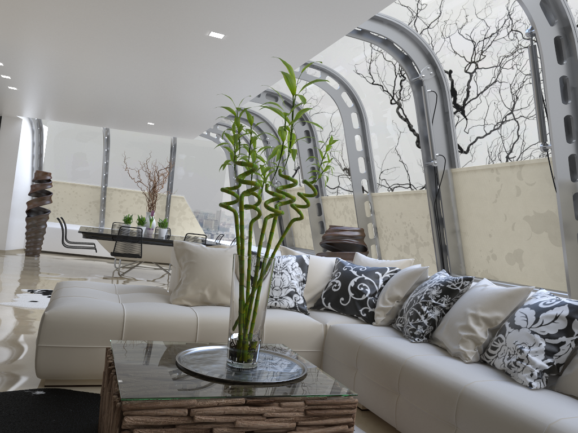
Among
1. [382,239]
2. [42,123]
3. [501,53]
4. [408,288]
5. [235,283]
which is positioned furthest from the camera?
[42,123]

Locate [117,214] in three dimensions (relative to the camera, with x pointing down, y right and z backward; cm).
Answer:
(-5, -422, -1234)

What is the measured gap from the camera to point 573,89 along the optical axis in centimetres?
380

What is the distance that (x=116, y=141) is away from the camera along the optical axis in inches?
470

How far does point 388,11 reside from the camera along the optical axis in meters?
4.70

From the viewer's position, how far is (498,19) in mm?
4192

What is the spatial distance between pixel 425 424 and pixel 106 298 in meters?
2.27

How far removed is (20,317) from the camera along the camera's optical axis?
4.75 m

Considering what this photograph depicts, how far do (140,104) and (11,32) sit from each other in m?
2.79

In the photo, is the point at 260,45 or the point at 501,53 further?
the point at 260,45

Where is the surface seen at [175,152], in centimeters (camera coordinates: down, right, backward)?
(-155, -276, -1213)

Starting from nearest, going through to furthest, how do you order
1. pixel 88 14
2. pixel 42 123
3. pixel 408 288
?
1. pixel 408 288
2. pixel 88 14
3. pixel 42 123

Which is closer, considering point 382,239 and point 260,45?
point 260,45

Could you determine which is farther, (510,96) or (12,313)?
(12,313)

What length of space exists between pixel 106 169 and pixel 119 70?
6.16m

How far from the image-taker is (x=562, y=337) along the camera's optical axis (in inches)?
92.0

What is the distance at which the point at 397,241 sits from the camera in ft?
20.6

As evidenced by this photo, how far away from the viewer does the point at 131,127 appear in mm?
10284

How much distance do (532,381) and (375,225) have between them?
4.50m

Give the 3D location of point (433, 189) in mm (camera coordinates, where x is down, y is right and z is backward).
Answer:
(-285, 1506, -5205)

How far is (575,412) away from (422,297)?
4.19ft

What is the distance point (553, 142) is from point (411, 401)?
2310 millimetres

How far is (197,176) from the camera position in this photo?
1236cm
